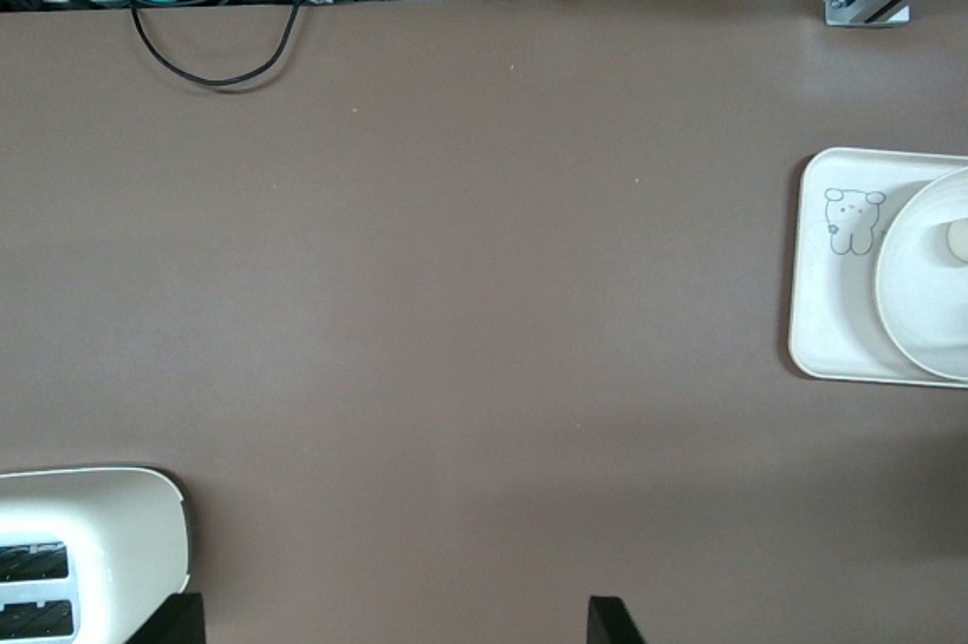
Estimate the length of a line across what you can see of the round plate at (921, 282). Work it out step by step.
Physical size ~ 16.8 cm
Edge pixels: (921, 190), (921, 366)
Size in pixels = 366 - 190 = 176 px
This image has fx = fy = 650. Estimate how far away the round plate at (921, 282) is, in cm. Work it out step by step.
Distance from the camera = focal length * physical size / size in pixels = 650 * 16.8 / 176 = 62.0 cm
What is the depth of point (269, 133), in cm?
60.8
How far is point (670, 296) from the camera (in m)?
0.62
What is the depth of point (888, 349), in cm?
62.4
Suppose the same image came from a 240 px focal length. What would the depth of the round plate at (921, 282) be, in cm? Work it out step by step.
Distance from the camera = focal length * physical size / size in pixels = 240 * 16.8 / 176 = 22.9 cm
